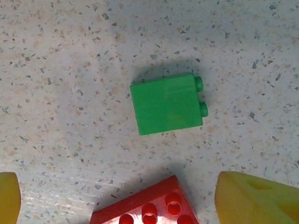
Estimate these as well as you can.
### Tell me the gap between the fingertips and the green brick at (169, 104).
0.089 m.

